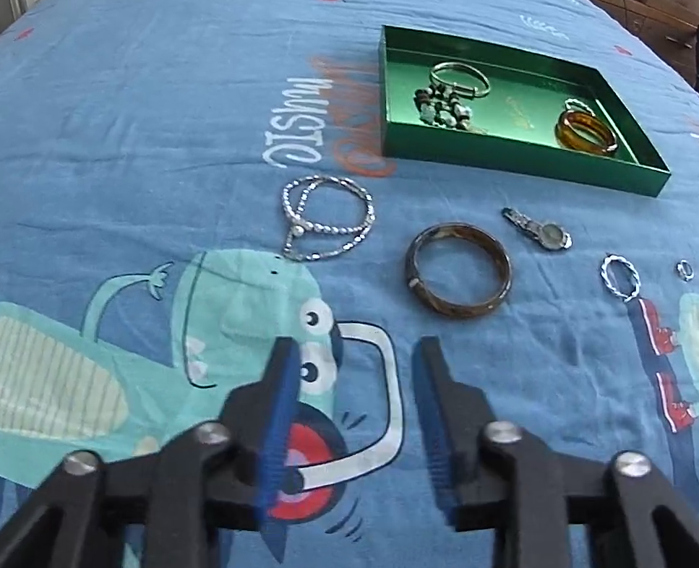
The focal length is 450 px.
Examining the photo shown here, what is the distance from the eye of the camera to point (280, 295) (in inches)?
11.11

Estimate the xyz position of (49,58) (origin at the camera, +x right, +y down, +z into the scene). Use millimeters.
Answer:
(-430, -303, 461)

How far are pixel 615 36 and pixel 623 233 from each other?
2.248ft

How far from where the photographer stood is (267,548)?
0.202 metres

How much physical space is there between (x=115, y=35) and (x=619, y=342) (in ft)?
2.278

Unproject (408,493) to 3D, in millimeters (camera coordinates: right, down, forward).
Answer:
(31, 116, 224)

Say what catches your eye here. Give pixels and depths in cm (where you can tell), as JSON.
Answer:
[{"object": "small watch-like pendant", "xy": [541, 231], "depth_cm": 32.3}, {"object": "beaded silver chain", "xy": [324, 215]}, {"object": "twisted silver hoop", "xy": [622, 277]}, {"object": "green tray", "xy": [522, 165], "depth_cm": 35.9}, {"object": "small ring", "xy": [685, 271]}, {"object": "bed", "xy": [74, 92], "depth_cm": 40.4}]

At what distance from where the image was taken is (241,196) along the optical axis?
1.066ft

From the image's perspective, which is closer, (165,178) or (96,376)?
(96,376)

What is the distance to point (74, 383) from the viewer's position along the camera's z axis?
0.779 feet

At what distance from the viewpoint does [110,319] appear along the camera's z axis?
0.262 meters

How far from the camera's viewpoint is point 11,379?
23.1cm

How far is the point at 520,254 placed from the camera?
1.035ft

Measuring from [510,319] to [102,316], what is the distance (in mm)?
273

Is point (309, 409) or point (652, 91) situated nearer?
point (309, 409)

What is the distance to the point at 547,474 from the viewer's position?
0.070 m

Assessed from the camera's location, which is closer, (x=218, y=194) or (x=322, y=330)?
(x=322, y=330)

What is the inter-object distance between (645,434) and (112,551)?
0.305 m
